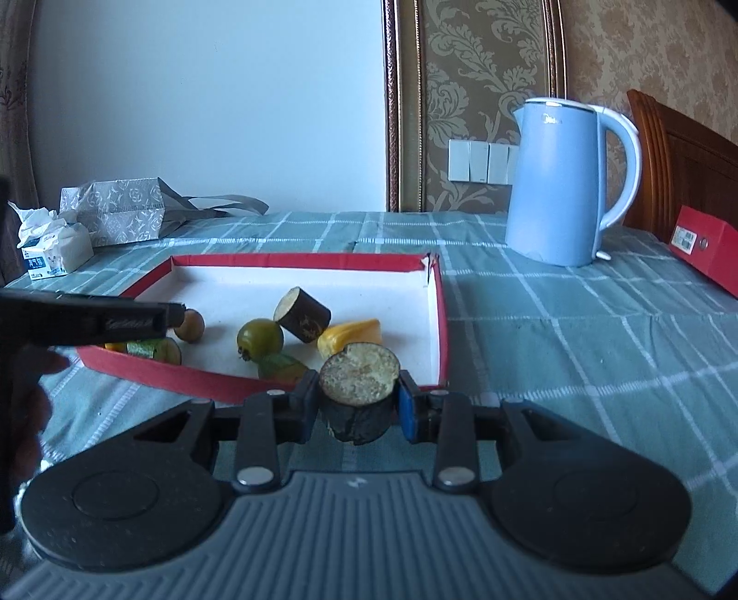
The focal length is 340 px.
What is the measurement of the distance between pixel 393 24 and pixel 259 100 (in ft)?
1.128

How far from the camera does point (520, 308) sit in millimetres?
320

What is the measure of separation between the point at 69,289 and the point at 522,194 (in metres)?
0.693

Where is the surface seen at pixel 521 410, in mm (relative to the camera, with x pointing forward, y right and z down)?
(78, 43, 30)

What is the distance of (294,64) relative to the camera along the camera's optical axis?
63.2 cm

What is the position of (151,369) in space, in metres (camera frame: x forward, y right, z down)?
(0.211, -0.146, 0.054)

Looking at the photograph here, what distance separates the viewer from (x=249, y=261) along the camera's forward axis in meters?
0.373

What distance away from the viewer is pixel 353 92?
2.111 feet

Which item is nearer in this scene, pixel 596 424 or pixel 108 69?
pixel 596 424

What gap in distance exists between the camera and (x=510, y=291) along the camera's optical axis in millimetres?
354

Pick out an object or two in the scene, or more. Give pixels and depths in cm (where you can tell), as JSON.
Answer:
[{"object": "red-rimmed white tray", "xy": [305, 260], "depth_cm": 36.3}, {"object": "red box", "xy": [705, 246]}, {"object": "dark cut cylinder", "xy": [360, 392], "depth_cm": 11.9}, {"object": "blue kettle", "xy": [570, 183], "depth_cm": 37.9}]

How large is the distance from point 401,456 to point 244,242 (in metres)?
0.428

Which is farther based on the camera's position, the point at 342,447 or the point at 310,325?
the point at 310,325

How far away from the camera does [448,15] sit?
20.49 inches

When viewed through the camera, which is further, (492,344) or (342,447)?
(492,344)

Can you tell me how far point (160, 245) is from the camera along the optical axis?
1.750ft

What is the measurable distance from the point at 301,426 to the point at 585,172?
1.537ft

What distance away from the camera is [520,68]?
21.95 inches
